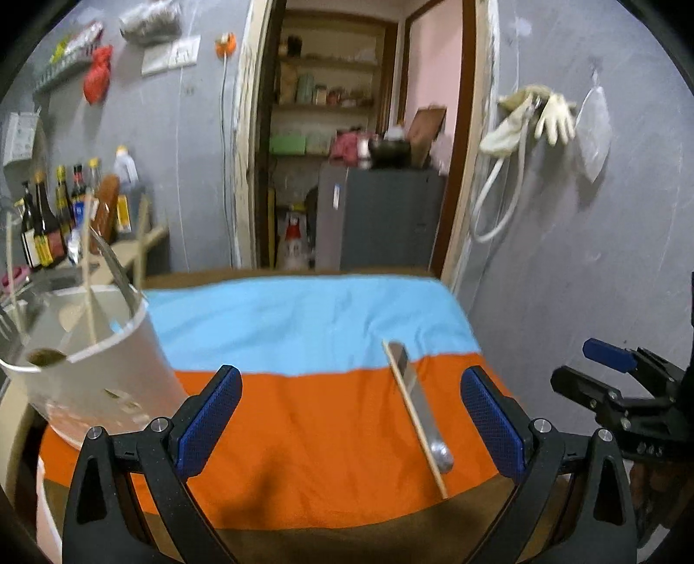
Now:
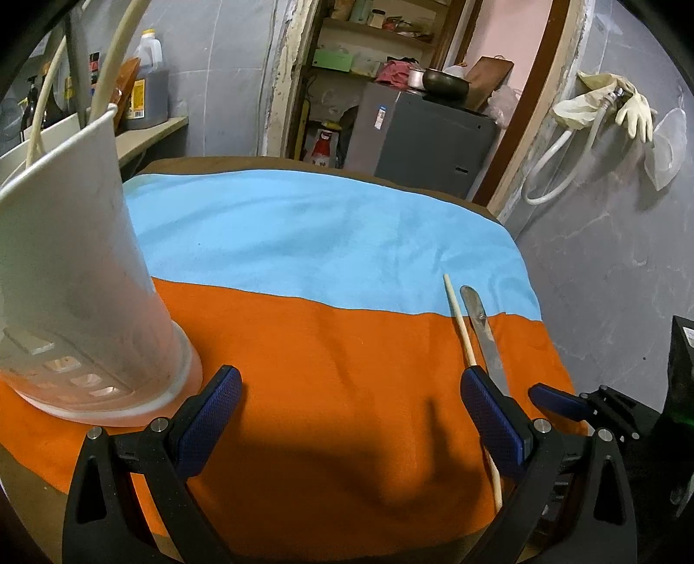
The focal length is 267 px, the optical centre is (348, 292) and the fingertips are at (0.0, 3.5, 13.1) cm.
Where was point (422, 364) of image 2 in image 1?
[353, 408]
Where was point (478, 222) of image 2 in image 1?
[409, 286]
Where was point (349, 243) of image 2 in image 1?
[297, 328]
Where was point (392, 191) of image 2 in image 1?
[330, 282]
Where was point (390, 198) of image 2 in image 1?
[328, 287]
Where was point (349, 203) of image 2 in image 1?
[296, 297]
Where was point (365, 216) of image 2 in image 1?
[309, 305]
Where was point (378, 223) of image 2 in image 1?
[319, 309]
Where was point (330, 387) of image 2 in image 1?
[285, 433]
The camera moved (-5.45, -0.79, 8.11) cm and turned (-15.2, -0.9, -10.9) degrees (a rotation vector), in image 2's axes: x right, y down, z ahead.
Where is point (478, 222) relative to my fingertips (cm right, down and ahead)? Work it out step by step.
Same point in image 1: (409, 286)
Lens distortion: too large to triangulate
Depth ≈ 29.3 cm
Right of the camera ≈ 16.1 cm
Down from the camera ≈ -8.7 cm
From the fingertips = (right, down, depth) - fingertips = (16.1, -8.7, 29.3) - (0.0, 3.5, 13.1) = (16.1, -12.2, 16.2) cm
Would closing now pinch that exact spot? no
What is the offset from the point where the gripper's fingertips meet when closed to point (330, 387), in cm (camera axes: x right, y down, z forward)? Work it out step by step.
Same point in image 1: (285, 433)
Lens distortion: too large to triangulate
Depth ≈ 13.8 cm
Right of the camera ≈ -1.0 cm
Down from the camera ≈ 5.1 cm
From the fingertips = (right, down, depth) - fingertips = (-1.0, 5.1, 13.8) - (0.0, 3.5, 13.1) = (-1.0, 1.6, 0.7) cm
Would closing now pinch that exact spot? maybe
